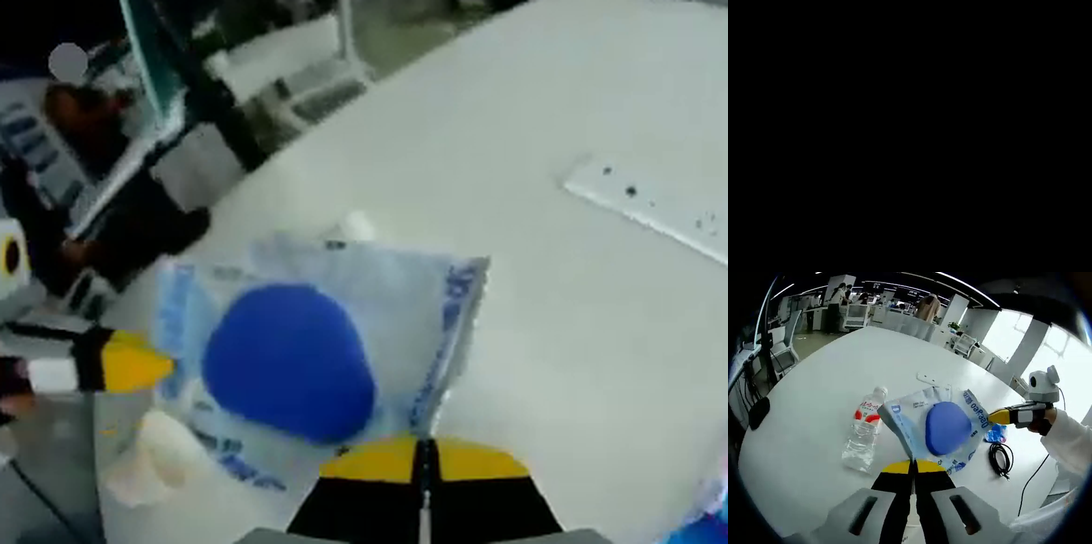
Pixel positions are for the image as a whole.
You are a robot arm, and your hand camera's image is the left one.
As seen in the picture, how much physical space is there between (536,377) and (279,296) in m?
0.152

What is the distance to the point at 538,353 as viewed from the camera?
220 mm

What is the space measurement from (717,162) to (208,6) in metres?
4.763

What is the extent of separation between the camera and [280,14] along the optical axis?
12.574 ft

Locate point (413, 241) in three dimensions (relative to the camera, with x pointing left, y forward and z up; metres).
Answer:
(-0.042, 0.336, 0.026)

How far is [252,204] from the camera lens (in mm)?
549

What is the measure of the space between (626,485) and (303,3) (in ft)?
16.235

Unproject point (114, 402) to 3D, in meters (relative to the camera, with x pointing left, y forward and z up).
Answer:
(0.321, 0.410, -0.166)

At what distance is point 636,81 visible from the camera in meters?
0.338

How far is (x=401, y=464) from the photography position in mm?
84

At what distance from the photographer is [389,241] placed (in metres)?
0.352

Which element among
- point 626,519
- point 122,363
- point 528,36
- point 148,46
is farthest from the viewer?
point 528,36

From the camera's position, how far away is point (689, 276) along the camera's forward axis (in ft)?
0.626

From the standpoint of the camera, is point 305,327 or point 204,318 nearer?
point 305,327

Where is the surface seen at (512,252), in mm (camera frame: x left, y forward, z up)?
(-109, 278, 14)

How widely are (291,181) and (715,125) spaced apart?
1.698 feet

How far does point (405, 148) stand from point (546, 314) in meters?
0.284

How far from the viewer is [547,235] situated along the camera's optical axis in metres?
0.271

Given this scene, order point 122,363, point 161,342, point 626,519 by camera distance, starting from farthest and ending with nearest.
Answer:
point 161,342 > point 122,363 > point 626,519

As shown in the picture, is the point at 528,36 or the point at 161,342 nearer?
the point at 161,342

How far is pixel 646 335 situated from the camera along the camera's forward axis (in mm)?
187

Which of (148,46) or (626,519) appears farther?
(148,46)

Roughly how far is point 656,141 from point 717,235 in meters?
0.127
